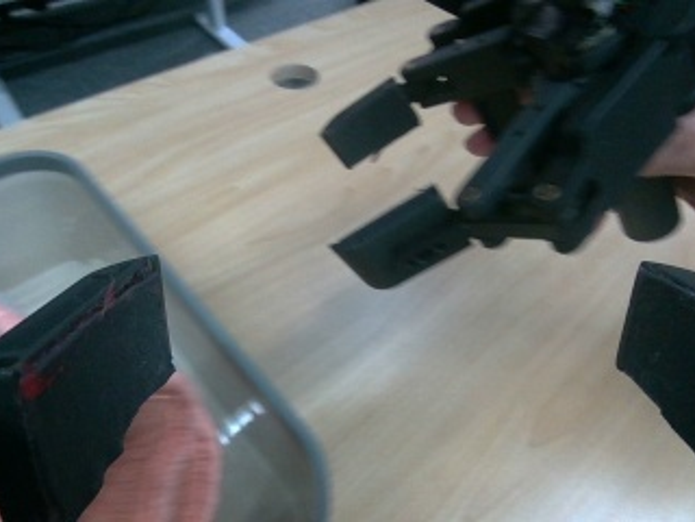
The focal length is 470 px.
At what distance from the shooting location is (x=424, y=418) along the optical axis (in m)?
0.275

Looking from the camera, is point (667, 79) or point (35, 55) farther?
point (35, 55)

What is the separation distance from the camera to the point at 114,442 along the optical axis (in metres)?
0.076

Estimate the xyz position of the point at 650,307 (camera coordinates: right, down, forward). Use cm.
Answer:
(5.4, 0.8, 8.3)

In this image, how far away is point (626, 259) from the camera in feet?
1.178

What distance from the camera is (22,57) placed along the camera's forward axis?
5.111ft

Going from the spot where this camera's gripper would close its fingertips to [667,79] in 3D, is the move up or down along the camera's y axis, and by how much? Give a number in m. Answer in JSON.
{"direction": "up", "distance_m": 0.059}

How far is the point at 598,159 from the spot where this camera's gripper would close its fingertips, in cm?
7.3

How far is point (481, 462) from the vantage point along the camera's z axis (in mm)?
262

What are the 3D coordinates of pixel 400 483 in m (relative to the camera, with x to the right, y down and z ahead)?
(0.029, 0.120, 0.252)

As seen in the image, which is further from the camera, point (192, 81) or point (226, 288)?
point (192, 81)

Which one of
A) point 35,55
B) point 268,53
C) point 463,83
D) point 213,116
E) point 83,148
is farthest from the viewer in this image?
point 35,55

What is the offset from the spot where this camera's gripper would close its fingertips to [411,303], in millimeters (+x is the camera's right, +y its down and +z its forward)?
(34, 22, 211)

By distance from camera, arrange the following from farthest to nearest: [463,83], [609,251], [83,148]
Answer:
[83,148], [609,251], [463,83]

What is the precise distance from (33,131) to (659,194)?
47.5cm

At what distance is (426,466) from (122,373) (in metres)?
0.220

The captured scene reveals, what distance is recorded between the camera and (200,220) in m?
0.362

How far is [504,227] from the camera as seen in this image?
0.139 metres

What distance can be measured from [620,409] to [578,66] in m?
0.230

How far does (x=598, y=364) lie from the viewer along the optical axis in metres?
0.303

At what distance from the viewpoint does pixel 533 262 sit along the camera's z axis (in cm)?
35.3

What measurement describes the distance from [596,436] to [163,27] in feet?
6.382

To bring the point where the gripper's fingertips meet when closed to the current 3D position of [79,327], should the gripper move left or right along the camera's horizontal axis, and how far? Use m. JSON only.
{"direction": "left", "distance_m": 0.048}

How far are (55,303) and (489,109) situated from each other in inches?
6.93

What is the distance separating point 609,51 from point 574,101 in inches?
0.68

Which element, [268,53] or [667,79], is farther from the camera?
[268,53]

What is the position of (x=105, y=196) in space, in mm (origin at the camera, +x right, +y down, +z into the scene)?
(-129, -34, 252)
